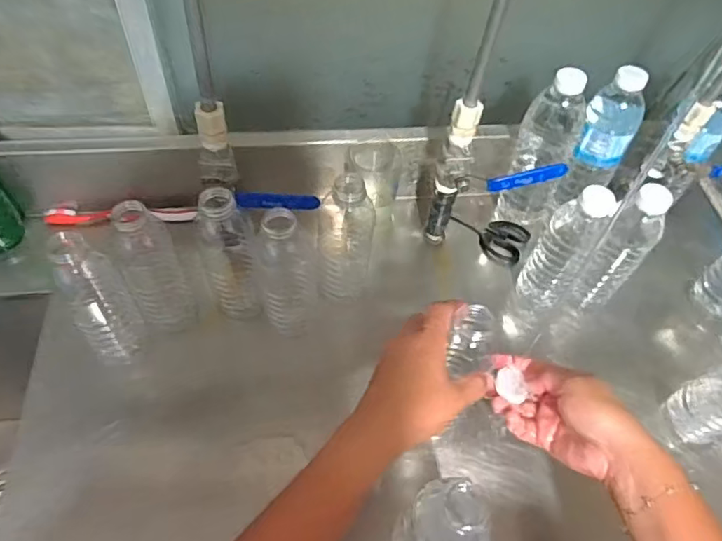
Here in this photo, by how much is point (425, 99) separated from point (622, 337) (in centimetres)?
38.5

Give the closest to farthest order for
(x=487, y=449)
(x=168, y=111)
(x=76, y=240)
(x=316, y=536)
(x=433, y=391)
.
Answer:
(x=316, y=536)
(x=433, y=391)
(x=76, y=240)
(x=487, y=449)
(x=168, y=111)

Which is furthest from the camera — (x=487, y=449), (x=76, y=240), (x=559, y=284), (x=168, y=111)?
(x=168, y=111)

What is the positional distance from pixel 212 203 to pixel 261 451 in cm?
24.7

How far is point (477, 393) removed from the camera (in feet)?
1.376

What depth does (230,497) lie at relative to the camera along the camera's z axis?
0.520 m

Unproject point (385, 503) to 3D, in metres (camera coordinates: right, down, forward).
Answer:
(0.023, 0.226, 0.536)

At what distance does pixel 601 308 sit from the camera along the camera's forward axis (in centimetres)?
68.7

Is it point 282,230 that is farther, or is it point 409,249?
point 409,249

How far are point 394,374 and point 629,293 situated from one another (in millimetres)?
418

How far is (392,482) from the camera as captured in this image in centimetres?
56.0

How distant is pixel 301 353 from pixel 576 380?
1.094ft

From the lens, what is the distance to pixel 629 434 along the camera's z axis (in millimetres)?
414

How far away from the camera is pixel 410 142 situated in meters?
0.662

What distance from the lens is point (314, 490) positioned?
351mm

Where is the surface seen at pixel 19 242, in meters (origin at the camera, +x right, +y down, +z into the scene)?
(-0.423, -0.034, 0.685)

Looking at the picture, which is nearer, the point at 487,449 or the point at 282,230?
the point at 282,230

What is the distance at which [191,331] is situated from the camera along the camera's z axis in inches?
24.74

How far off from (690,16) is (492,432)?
63.3cm

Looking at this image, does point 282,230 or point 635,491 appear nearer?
point 635,491

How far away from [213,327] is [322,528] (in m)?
0.347

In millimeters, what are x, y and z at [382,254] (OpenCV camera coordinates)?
(27, -21, 688)

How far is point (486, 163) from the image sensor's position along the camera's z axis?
708mm
